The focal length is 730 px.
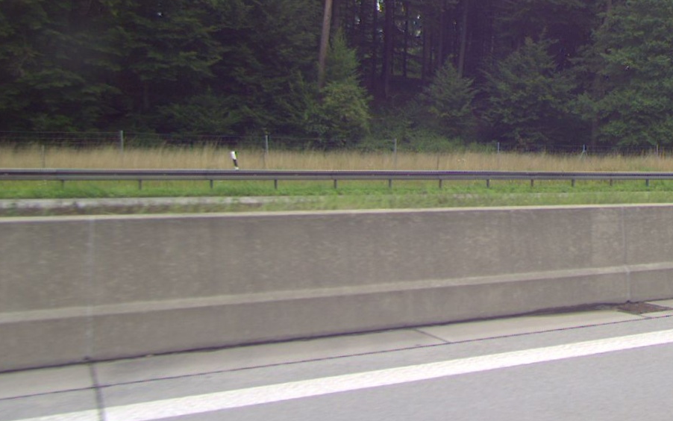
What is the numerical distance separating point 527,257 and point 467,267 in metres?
0.69

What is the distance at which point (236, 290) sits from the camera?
608 cm

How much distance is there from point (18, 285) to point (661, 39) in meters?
48.2

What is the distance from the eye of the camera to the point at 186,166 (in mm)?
23374

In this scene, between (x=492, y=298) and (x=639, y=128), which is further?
(x=639, y=128)

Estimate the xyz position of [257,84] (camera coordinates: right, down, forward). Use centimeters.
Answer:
(-489, -775, 4827)

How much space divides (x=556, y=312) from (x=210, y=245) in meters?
3.12

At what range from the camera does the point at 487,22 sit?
6731 cm

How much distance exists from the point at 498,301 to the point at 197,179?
19.8m

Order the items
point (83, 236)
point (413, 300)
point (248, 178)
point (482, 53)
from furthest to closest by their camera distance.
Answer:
point (482, 53) → point (248, 178) → point (413, 300) → point (83, 236)

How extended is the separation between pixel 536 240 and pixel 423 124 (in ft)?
155

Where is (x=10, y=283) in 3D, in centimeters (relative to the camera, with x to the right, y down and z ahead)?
(-216, 46, 556)

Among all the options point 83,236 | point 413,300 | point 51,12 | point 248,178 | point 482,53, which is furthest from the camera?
point 482,53

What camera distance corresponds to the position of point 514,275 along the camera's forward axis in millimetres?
6901

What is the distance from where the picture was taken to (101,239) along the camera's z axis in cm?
572

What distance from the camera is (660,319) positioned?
614 cm

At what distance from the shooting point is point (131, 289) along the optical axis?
5.84 m

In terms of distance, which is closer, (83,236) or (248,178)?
(83,236)

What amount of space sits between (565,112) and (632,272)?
49.4 m

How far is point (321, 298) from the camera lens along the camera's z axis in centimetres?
625

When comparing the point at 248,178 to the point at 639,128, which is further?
the point at 639,128

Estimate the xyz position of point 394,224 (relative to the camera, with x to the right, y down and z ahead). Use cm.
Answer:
(52, 12, 655)

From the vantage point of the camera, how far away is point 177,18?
42985 millimetres
